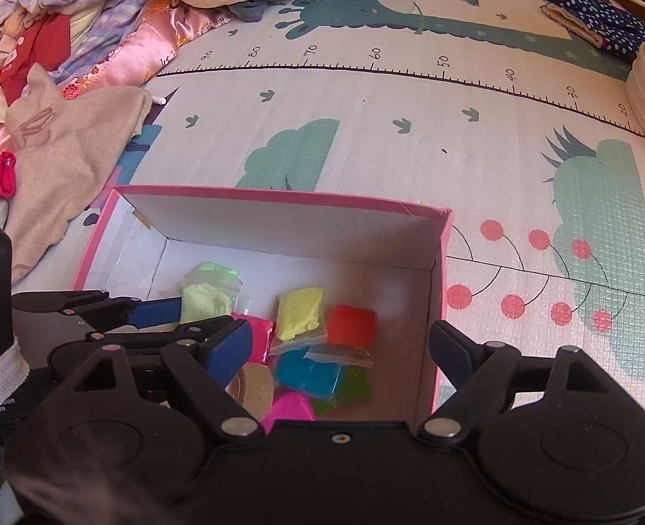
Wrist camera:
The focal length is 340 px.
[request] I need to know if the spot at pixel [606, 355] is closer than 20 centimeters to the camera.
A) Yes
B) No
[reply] B
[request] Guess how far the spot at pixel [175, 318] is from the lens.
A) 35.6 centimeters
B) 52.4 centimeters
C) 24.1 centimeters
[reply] C
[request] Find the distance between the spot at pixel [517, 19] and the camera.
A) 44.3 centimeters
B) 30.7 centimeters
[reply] A
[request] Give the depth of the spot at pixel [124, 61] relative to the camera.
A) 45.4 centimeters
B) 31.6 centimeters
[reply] A
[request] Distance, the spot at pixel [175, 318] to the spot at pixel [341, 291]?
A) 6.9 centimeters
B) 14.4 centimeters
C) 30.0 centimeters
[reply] B
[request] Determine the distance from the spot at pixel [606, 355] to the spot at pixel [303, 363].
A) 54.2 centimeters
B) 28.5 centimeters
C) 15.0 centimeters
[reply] B
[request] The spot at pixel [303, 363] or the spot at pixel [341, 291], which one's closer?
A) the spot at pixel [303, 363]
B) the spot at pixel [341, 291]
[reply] A
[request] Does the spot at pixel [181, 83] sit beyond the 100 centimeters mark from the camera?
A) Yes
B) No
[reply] B
